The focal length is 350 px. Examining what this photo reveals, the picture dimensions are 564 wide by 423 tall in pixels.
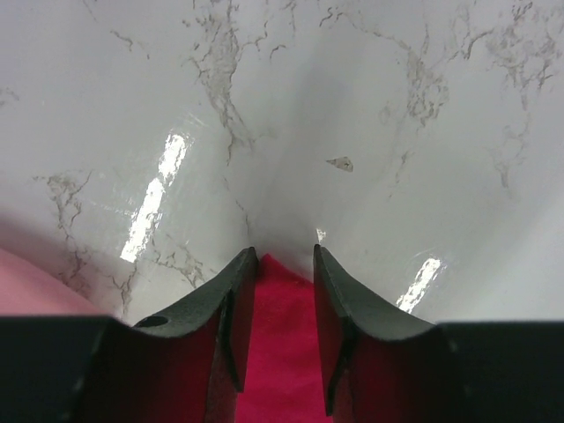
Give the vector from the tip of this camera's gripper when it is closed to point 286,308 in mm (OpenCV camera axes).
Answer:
(2, 26, 10)

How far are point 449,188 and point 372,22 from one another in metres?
0.077

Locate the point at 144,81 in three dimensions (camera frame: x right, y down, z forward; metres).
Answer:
(-0.053, -0.049, 0.127)

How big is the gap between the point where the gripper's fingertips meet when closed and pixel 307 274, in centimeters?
1.7

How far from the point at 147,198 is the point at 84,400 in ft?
0.388

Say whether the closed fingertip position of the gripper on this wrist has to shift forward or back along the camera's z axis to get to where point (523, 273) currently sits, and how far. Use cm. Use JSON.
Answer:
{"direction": "forward", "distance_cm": 2.1}

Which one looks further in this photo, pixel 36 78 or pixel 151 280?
pixel 151 280

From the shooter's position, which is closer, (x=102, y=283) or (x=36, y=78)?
(x=36, y=78)

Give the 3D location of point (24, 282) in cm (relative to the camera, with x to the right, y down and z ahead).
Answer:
(-9.6, 2.6, 12.5)

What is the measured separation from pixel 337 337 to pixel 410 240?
9.3cm

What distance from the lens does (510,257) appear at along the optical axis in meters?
0.167

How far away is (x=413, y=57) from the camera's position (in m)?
0.135

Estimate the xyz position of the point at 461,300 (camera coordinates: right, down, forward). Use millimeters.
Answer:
(87, 44, 171)

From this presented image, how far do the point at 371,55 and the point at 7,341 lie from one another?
13.8cm

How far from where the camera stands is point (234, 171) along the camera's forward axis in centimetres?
14.1

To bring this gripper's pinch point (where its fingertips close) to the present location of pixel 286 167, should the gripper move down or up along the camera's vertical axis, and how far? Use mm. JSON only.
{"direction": "up", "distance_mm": 37}

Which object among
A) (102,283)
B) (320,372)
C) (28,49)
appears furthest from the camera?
(320,372)

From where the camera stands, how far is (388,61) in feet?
0.441

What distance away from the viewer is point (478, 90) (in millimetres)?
141

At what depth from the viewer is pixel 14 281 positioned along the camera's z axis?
0.409 feet

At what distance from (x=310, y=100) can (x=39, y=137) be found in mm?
104

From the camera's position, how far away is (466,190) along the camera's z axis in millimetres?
154

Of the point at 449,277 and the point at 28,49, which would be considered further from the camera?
the point at 449,277

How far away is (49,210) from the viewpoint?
0.450ft

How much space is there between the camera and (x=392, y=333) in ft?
0.212

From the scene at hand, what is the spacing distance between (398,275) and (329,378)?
81 mm

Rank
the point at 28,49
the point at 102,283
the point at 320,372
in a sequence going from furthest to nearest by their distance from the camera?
1. the point at 320,372
2. the point at 102,283
3. the point at 28,49
